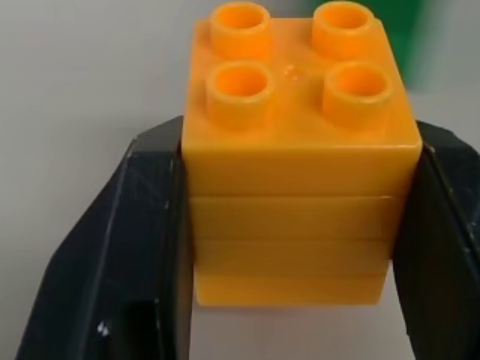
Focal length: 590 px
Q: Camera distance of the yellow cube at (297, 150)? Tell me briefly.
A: The yellow cube at (297, 150) appears at a camera distance of 7.7 cm.
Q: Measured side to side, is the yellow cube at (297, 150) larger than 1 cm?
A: Yes.
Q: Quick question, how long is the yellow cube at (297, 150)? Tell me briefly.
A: The physical length of the yellow cube at (297, 150) comes to roughly 4.7 cm.
